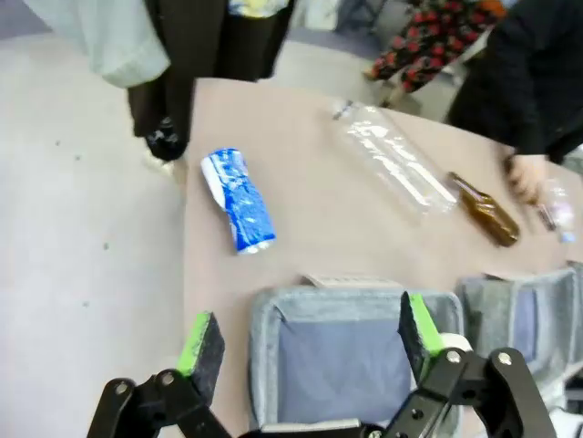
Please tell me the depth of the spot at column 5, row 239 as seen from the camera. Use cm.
99.8
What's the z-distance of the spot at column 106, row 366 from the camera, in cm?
102.6
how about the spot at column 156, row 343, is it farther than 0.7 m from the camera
yes
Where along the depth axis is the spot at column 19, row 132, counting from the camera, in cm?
110.7
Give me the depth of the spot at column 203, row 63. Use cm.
51.3
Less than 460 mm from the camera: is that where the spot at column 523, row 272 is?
no
